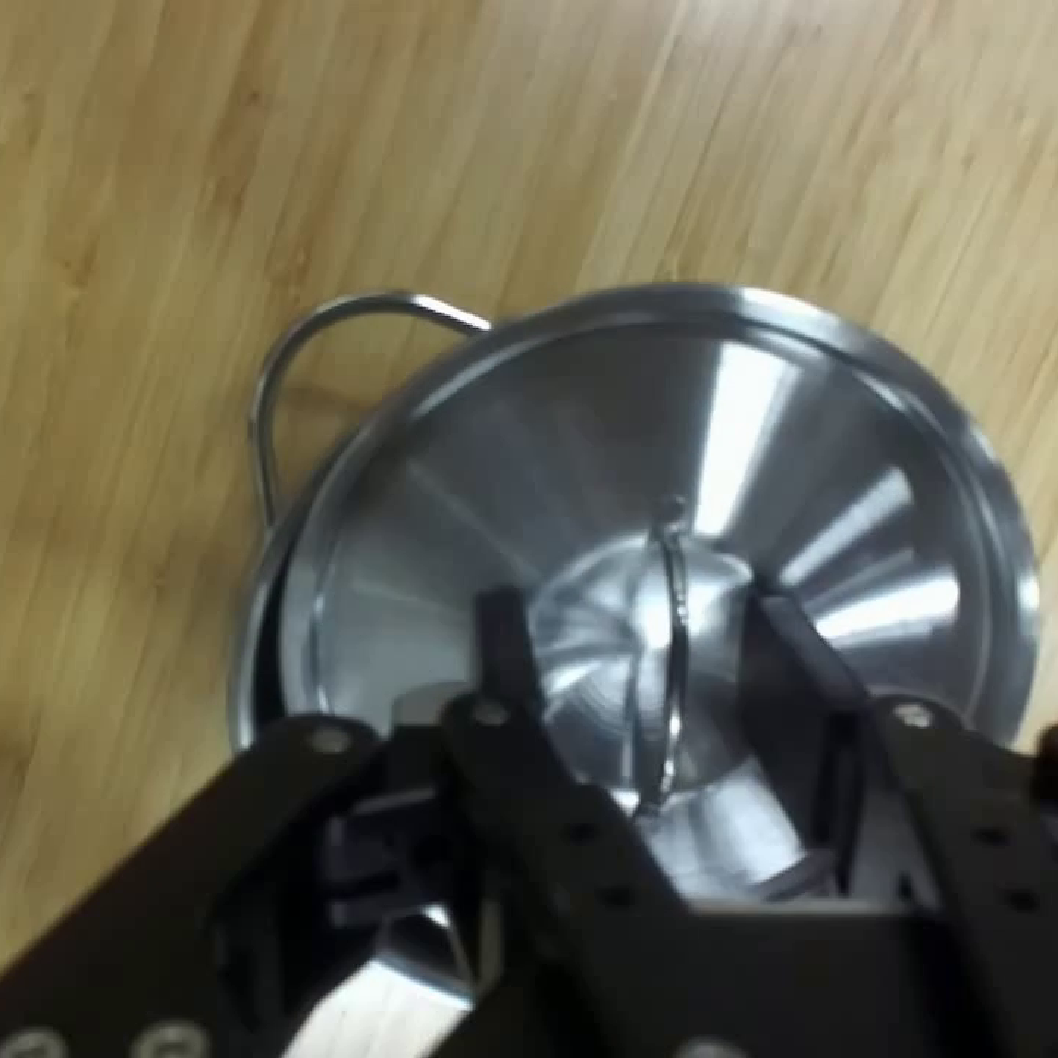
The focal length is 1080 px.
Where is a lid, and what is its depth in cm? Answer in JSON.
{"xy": [684, 438], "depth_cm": 16.8}
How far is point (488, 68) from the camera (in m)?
0.206
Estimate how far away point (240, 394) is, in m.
0.214
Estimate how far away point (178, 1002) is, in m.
0.084
